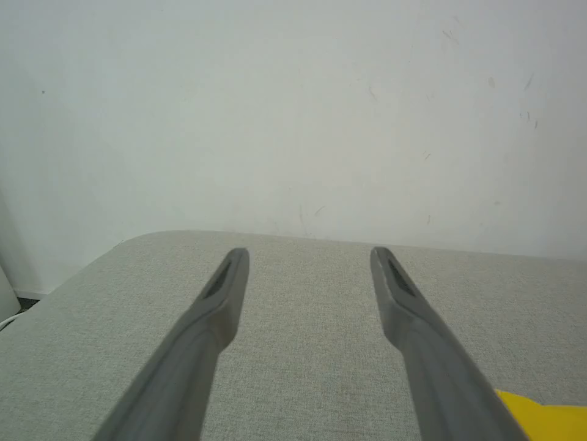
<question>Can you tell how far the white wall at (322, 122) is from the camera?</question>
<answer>0.554 metres.</answer>
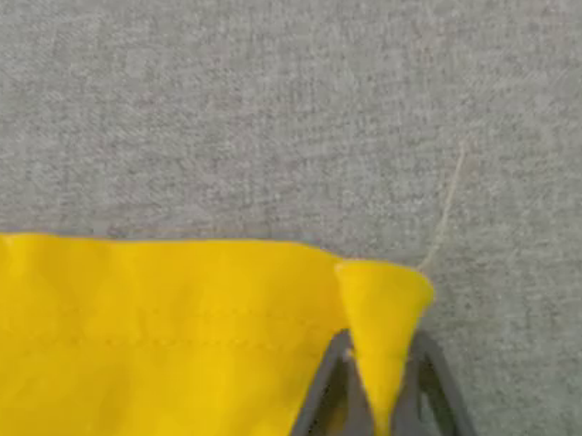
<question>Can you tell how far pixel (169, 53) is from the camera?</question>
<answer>0.154 metres.</answer>
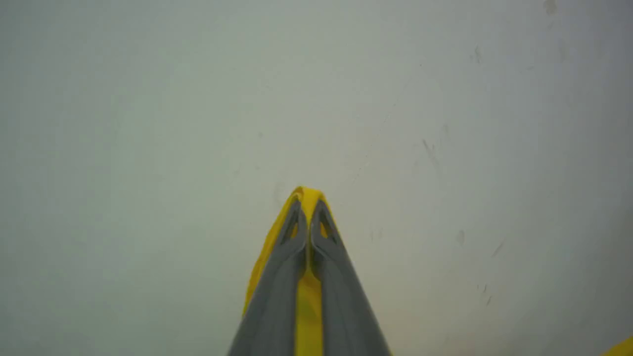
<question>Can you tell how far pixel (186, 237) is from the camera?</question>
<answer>0.197 metres.</answer>
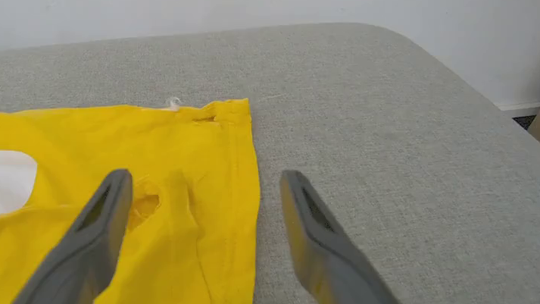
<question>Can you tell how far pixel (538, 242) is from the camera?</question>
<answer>0.243 metres.</answer>
